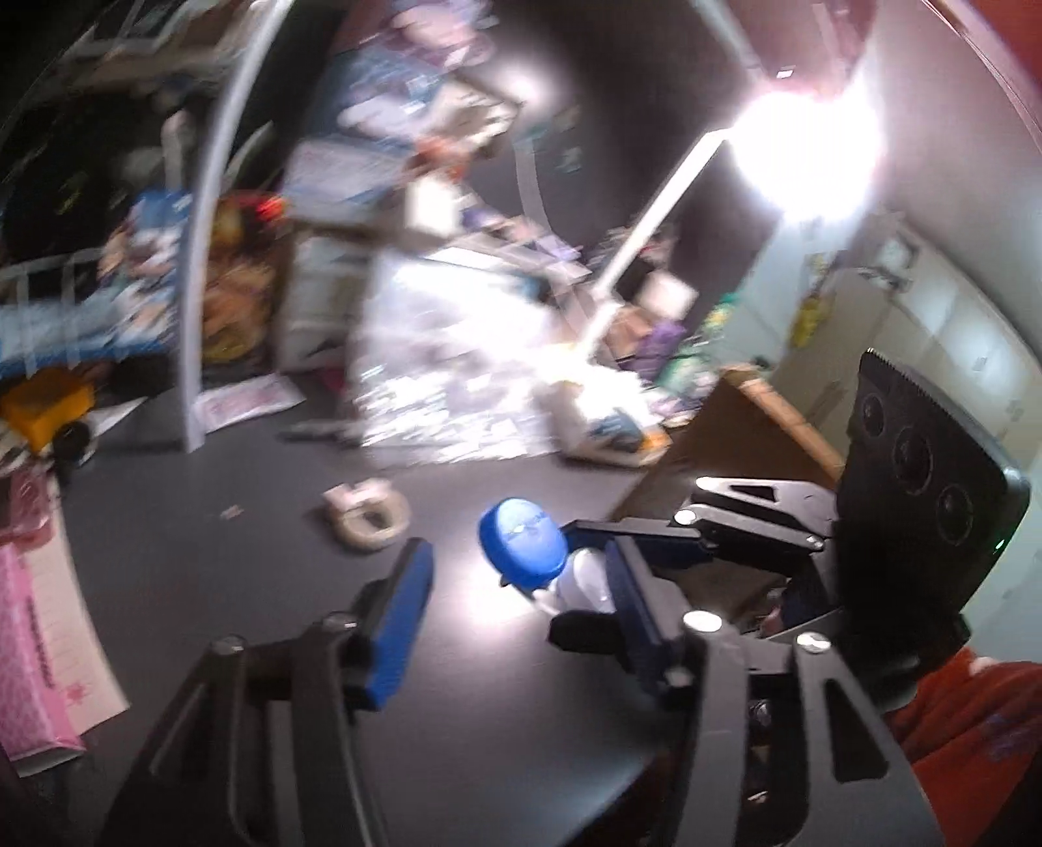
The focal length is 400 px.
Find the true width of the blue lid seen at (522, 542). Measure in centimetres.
2.9 centimetres.

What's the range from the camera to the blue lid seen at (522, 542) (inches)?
4.7 inches.

